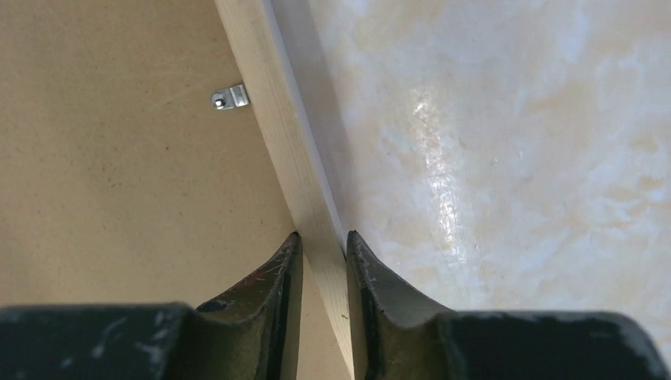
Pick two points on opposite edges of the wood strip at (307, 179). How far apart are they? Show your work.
Physical size ≈ 1.8 cm
Edge pixels: (282, 189), (324, 174)
Apparent size = √((324 - 282)² + (189 - 174)²) = 45 px
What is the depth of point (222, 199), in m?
0.155
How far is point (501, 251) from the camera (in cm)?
16.0
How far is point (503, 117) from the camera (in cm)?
14.1
